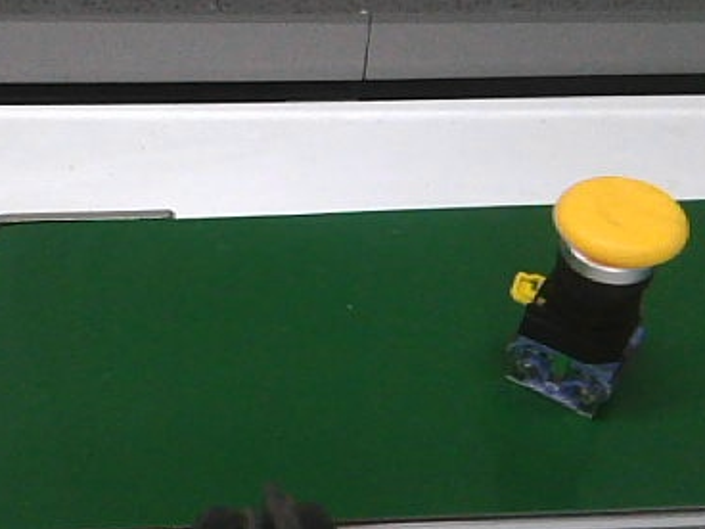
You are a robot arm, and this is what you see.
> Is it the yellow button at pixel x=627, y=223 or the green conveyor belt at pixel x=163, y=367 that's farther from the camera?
the green conveyor belt
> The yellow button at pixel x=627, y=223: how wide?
0.037 m
